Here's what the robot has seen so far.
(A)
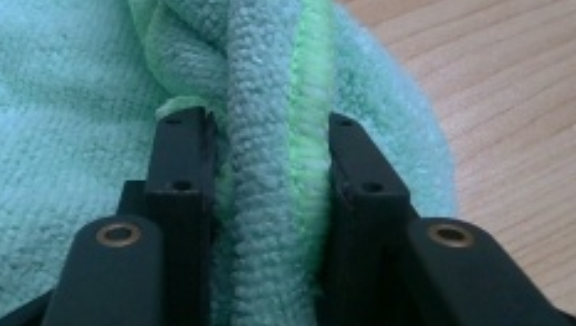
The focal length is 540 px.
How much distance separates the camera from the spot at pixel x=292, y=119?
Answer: The camera is 3.6 in from the spot at pixel x=292, y=119.
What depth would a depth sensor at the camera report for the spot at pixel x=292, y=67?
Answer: Approximately 3.7 in.
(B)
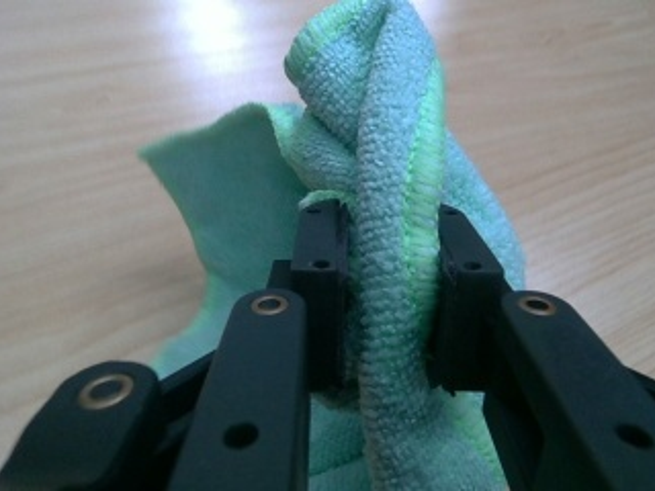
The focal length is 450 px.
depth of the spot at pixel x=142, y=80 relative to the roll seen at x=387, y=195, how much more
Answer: Looks like 8.6 in.
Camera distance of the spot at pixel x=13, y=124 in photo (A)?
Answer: Its depth is about 4.3 in.
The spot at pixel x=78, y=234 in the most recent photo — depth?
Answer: That's 8.9 in.
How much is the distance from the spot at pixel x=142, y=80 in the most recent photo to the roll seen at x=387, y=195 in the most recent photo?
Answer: They're about 11.0 in apart.
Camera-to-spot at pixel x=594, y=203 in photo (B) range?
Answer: The camera is 10.5 in from the spot at pixel x=594, y=203 in photo (B).
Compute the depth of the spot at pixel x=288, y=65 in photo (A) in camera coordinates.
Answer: The depth is 3.7 in.
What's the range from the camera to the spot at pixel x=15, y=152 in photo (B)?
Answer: Maybe 10.1 in.
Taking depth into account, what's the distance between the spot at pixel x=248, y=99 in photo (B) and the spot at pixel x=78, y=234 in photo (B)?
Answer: About 5.6 in, straight-line.
